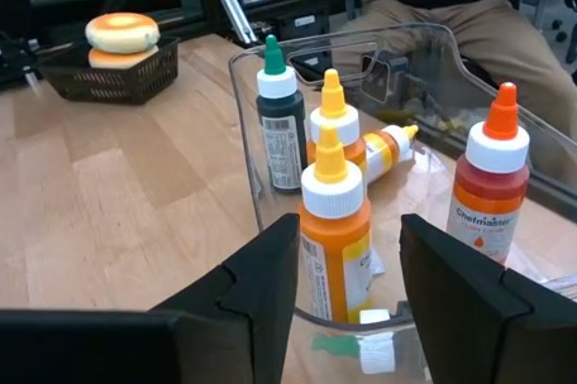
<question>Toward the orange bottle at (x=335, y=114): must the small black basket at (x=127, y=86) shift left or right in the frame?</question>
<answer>Right</answer>
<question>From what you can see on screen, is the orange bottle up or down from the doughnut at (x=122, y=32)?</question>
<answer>Down</answer>
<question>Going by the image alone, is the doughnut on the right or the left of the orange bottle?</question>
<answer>Left</answer>
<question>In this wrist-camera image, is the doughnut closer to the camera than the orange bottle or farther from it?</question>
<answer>Farther</answer>
